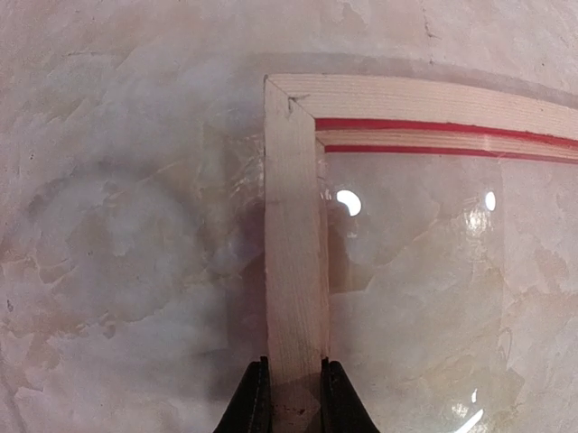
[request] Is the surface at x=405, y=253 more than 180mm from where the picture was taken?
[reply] No.
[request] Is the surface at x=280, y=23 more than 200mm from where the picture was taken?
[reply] No.
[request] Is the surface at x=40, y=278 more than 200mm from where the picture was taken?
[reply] No.
